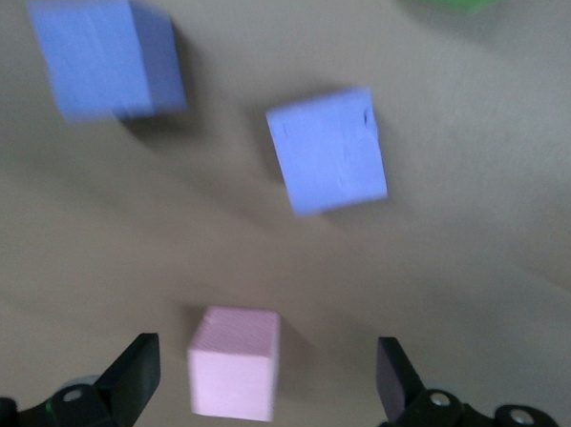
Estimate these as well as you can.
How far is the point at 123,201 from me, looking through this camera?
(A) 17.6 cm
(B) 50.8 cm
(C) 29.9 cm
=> (C)
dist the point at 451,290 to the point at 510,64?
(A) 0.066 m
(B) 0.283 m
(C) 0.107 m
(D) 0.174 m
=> (D)
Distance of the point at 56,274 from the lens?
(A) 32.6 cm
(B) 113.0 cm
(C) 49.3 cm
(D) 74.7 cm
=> (A)
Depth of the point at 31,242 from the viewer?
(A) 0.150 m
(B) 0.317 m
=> (B)
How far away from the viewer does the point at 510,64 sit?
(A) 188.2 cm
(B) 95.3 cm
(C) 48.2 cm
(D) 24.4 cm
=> (D)
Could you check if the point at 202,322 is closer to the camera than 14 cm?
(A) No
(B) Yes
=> (A)
